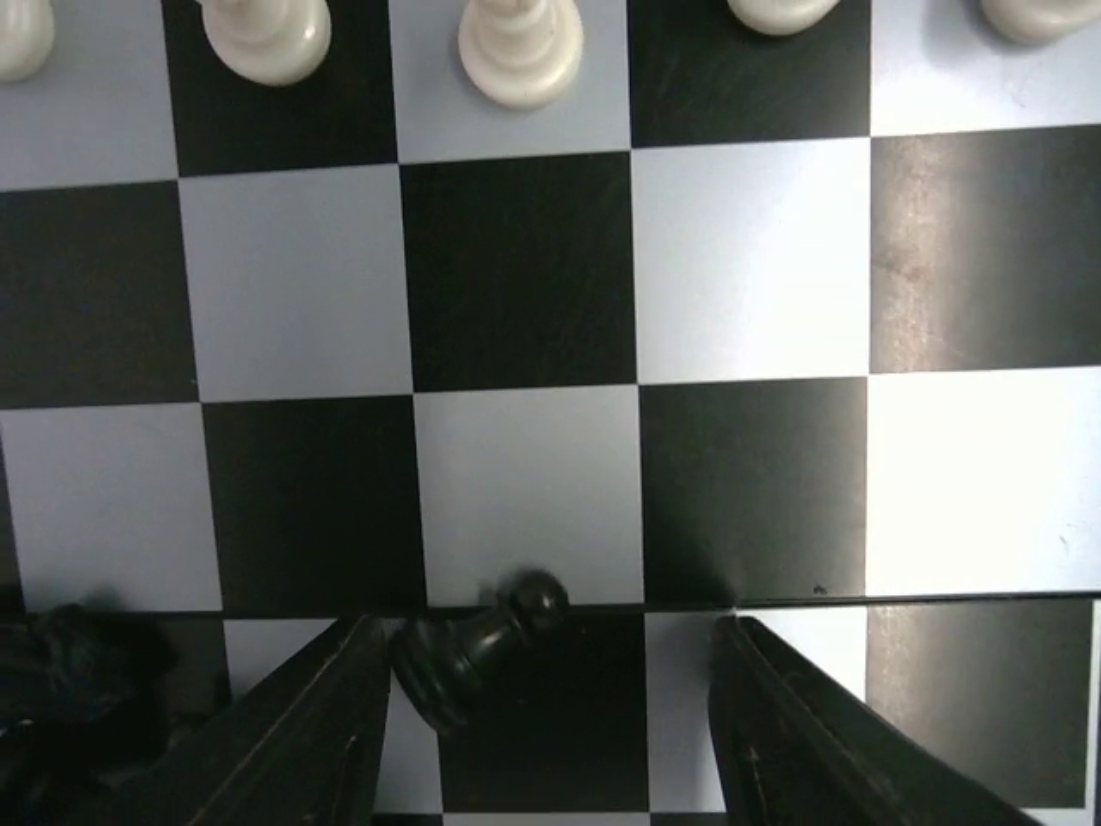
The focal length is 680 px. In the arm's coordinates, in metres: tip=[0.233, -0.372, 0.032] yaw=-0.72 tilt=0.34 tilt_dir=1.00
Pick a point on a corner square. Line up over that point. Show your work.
Corner square: pixel (109, 480)
Going straight down, the gripper lands at: (550, 648)
Offset right in the picture ≈ -0.066 m
Offset up in the picture ≈ 0.025 m
Picture right, in the arm's axes = (cos(yaw), sin(yaw)) = (cos(-0.72), sin(-0.72)) = (0.752, -0.659)
Picture up, in the arm's axes = (-sin(yaw), cos(yaw)) = (0.659, 0.752)
Move = offset right · picture right + offset up · picture up = -0.066 · (0.752, -0.659) + 0.025 · (0.659, 0.752) = (-0.033, 0.062) m
Goal = tip + move = (0.233, -0.372) + (-0.033, 0.062) = (0.200, -0.310) m
Distance to move = √((-0.033)² + 0.062²) = 0.070 m
Lined up to begin with (within 0.02 m)? 0.070 ≥ 0.02, so no
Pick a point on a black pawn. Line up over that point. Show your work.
Black pawn: pixel (444, 661)
Going straight down, the gripper lands at: (550, 648)
Offset right in the picture ≈ -0.013 m
Offset up in the picture ≈ 0.002 m
Picture right, in the arm's axes = (cos(yaw), sin(yaw)) = (cos(-0.72), sin(-0.72)) = (0.752, -0.659)
Picture up, in the arm's axes = (-sin(yaw), cos(yaw)) = (0.659, 0.752)
Move = offset right · picture right + offset up · picture up = -0.013 · (0.752, -0.659) + 0.002 · (0.659, 0.752) = (-0.008, 0.010) m
Goal = tip + move = (0.233, -0.372) + (-0.008, 0.010) = (0.225, -0.362) m
Distance to move = √((-0.008)² + 0.010²) = 0.013 m
Lined up to begin with (within 0.02 m)? 0.013 < 0.02, so yes
